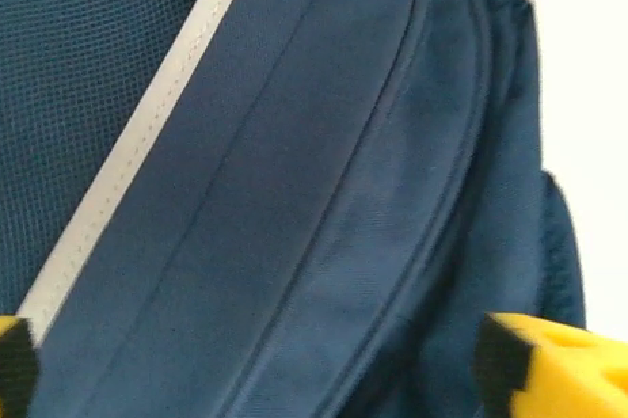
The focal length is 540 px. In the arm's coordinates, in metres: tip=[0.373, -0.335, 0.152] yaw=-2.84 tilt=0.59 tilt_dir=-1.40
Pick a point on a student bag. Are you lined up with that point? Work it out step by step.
Student bag: pixel (259, 159)
Going straight down, the gripper lands at: (237, 297)
Error right in the image ≈ 0.008 m
Error up in the image ≈ 0.038 m
Image right, in the arm's axes = (cos(yaw), sin(yaw)) = (cos(-2.84), sin(-2.84)) = (-0.955, -0.297)
Image up, in the arm's axes = (-sin(yaw), cos(yaw)) = (0.297, -0.955)
Move = error right × image right + error up × image up = 0.008 × (-0.955, -0.297) + 0.038 × (0.297, -0.955) = (0.004, -0.039) m
Goal = tip + move = (0.373, -0.335) + (0.004, -0.039) = (0.377, -0.374) m
Distance to move = √(0.004² + (-0.039)²) = 0.039 m
Lined up (within 0.02 m)? 0.039 ≥ 0.02, so no
